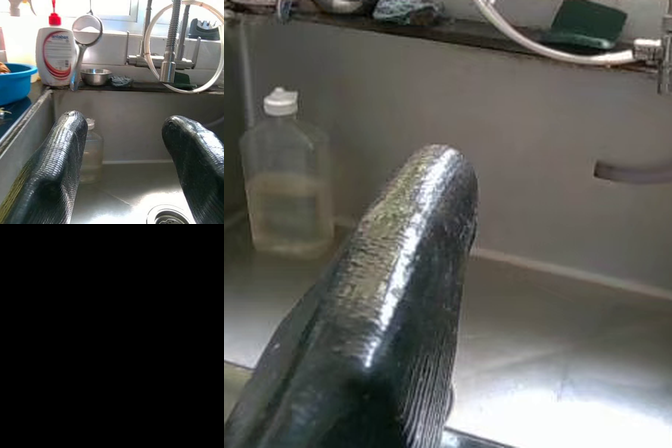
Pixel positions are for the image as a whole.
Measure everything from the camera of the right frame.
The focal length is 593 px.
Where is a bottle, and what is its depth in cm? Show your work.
Pixel: (287, 176)
Edge pixels: (244, 176), (331, 168)
Size in pixels = sqrt((331 - 244)**2 + (176 - 168)**2) = 87 px
Real size ~ 8.2 cm
Depth = focal length * real size / size in pixels = 593 * 8.2 / 87 = 55.9 cm
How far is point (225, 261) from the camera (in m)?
0.577
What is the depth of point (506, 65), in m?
0.546
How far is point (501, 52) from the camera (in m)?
0.541
